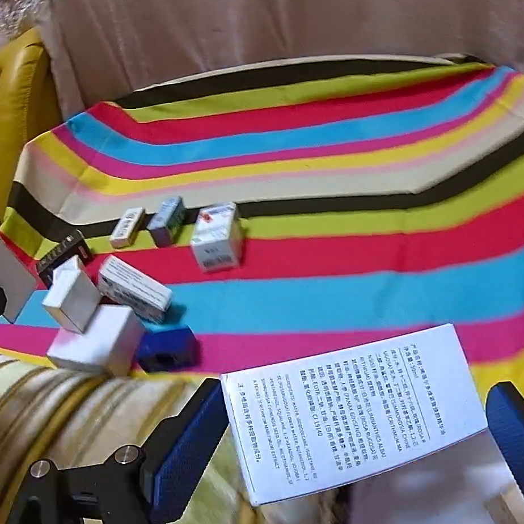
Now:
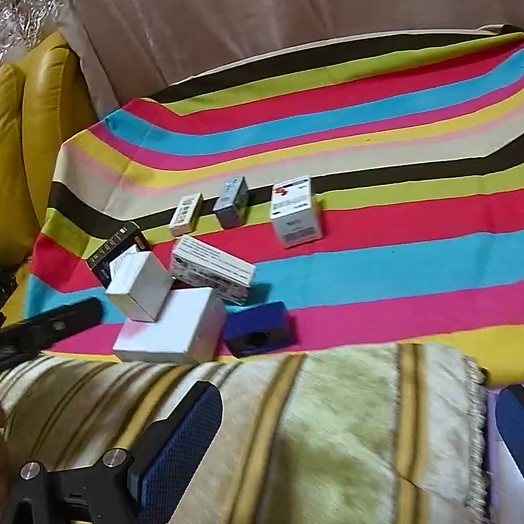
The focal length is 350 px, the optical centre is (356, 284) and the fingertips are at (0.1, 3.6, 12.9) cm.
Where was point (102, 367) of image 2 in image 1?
[37, 371]
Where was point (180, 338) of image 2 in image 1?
[101, 352]
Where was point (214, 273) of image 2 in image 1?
[134, 294]
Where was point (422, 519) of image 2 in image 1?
out of view
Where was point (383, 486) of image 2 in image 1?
[227, 507]
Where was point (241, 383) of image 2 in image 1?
[135, 403]
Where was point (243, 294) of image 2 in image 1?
[158, 315]
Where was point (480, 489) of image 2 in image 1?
[327, 522]
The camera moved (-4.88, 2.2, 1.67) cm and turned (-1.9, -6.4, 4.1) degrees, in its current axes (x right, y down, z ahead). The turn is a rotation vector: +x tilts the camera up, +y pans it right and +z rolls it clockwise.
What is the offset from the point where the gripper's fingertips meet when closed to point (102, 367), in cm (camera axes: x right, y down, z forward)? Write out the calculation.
In image 1: (37, 371)
Lens distortion: too large to triangulate
Depth ≈ 21.6 cm
Right of the camera ≈ -20.0 cm
Down from the camera ≈ 6.5 cm
From the fingertips = (right, down, depth) - fingertips = (-20.0, 6.5, 21.6) - (0.1, 3.6, 12.9) = (-20.1, 2.9, 8.7) cm
Between the fingers? no
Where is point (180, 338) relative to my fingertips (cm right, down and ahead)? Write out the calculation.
In image 1: (101, 352)
Lens distortion: too large to triangulate
Depth ≈ 23.5 cm
Right of the camera ≈ -13.2 cm
Down from the camera ≈ 4.0 cm
From the fingertips = (right, down, depth) - fingertips = (-13.2, 4.0, 23.5) - (0.1, 3.6, 12.9) = (-13.3, 0.4, 10.6) cm
Between the fingers? no
